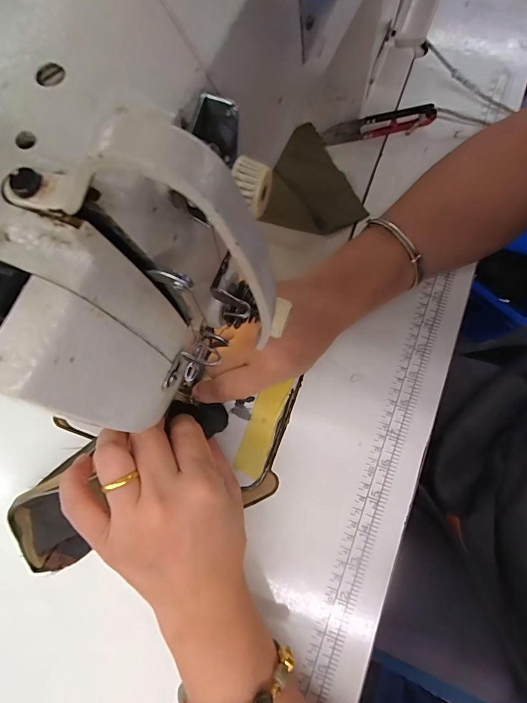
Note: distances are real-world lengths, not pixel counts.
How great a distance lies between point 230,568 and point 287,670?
0.238ft

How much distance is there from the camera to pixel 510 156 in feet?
0.888

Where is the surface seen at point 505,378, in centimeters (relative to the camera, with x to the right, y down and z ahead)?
(29.4, 3.4, 44.2)

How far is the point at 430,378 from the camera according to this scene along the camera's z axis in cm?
30.2

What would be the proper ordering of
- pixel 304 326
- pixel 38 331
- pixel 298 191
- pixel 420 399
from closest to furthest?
pixel 38 331 → pixel 304 326 → pixel 420 399 → pixel 298 191

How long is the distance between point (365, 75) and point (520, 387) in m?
0.369

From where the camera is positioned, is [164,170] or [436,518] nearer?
[164,170]

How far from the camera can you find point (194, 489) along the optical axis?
0.196 metres

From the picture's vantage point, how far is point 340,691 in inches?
9.41

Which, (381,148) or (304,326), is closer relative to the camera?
(304,326)

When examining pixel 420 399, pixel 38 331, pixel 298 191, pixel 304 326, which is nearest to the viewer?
pixel 38 331

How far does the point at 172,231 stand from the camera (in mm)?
118

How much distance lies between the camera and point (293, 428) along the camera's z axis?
292 millimetres

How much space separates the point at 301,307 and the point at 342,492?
0.480ft

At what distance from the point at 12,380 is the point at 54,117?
68mm

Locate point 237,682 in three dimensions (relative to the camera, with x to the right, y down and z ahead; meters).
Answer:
(-0.014, 0.186, 0.192)

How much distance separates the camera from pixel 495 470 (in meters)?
0.383

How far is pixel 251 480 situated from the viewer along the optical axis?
28.3 cm

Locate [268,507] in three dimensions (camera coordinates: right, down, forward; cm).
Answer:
(0.4, 12.3, 27.8)

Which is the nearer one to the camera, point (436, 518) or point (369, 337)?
point (369, 337)

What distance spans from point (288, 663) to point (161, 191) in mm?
263

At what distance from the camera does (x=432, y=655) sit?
0.321 metres

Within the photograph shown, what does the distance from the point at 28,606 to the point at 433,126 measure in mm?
611
